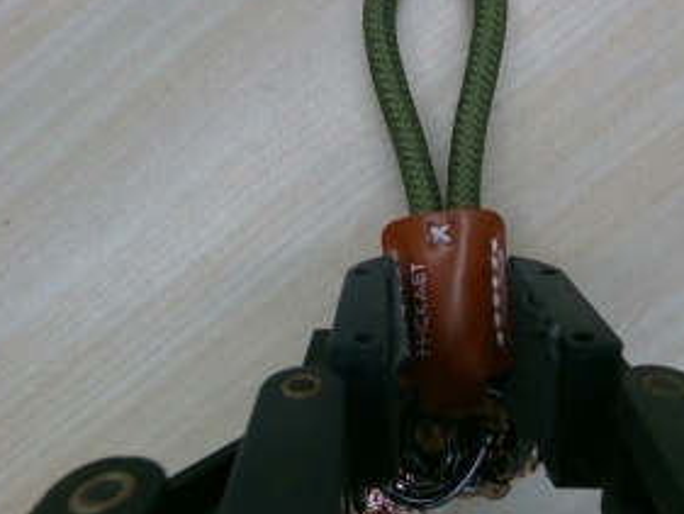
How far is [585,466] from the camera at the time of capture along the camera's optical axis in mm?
73

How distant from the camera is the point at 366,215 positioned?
12.0 cm

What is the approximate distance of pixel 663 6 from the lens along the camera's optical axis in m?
0.112

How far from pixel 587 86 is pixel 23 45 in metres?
0.127

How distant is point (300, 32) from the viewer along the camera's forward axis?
0.121 metres

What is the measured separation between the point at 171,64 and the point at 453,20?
0.064 meters

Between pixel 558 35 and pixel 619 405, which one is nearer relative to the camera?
pixel 619 405

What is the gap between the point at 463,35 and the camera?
0.385 feet

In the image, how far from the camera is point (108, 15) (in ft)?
0.413

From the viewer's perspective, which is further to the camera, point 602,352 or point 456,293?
point 456,293

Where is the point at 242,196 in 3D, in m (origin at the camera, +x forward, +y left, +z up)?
(0.123, 0.022, 0.014)

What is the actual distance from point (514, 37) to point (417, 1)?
0.93 inches

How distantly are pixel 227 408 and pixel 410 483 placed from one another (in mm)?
51

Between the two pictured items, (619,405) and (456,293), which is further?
(456,293)

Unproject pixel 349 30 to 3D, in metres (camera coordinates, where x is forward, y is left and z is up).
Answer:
(0.120, -0.002, 0.051)

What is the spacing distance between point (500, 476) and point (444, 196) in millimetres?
54

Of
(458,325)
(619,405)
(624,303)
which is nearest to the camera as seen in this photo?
(619,405)

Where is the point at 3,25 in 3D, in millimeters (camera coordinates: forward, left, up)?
(128, 75, 52)

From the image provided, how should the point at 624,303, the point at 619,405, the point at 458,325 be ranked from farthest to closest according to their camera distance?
the point at 624,303, the point at 458,325, the point at 619,405

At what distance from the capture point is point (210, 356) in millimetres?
124

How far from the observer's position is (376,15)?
114 mm

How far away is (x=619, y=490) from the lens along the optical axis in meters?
0.066
